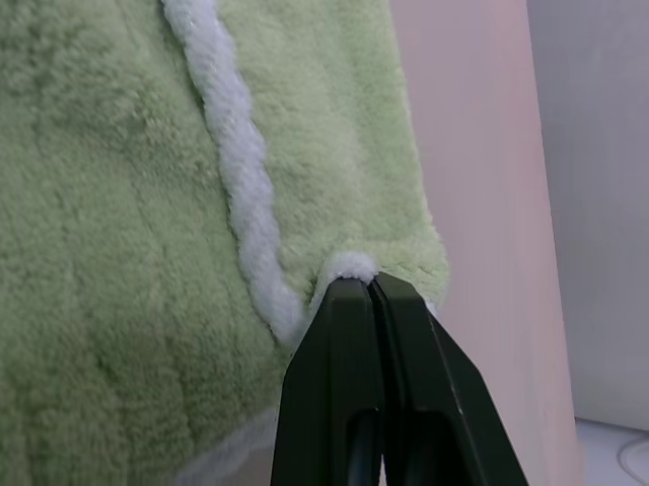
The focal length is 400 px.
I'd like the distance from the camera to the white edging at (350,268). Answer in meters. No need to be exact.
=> Roughly 0.09 meters from the viewpoint.
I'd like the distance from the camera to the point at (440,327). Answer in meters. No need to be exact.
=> Roughly 0.07 meters from the viewpoint.
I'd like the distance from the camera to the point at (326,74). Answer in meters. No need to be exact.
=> Roughly 0.10 meters from the viewpoint.
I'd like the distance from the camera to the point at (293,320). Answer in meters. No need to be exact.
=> Roughly 0.08 meters from the viewpoint.
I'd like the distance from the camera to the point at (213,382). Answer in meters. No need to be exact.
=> Roughly 0.07 meters from the viewpoint.
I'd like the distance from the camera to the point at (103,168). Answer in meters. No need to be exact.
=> Roughly 0.06 meters from the viewpoint.
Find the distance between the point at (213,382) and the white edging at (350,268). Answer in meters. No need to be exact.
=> Somewhere around 0.04 meters.
